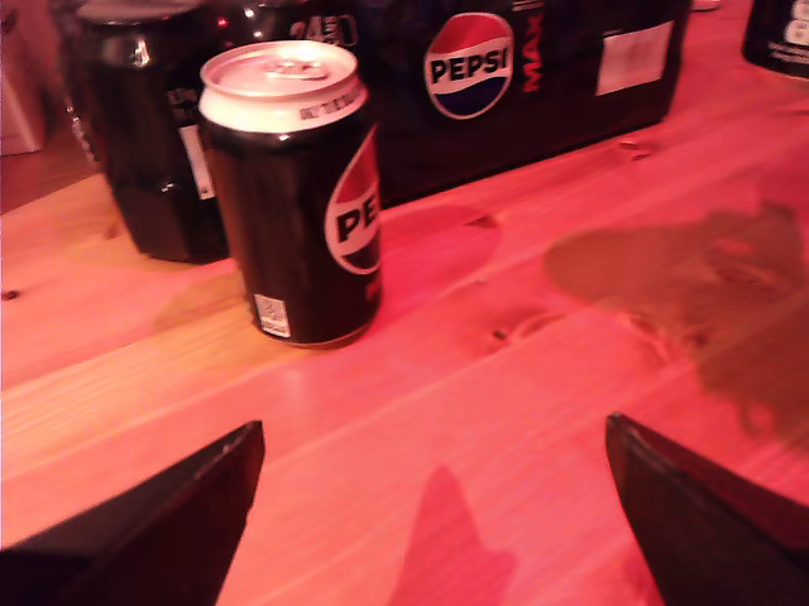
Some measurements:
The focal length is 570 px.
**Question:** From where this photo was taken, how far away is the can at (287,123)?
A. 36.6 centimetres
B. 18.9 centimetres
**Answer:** B

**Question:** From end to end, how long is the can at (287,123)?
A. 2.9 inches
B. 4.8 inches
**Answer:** B

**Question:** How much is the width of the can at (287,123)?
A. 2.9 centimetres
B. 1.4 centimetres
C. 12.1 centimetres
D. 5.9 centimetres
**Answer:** D

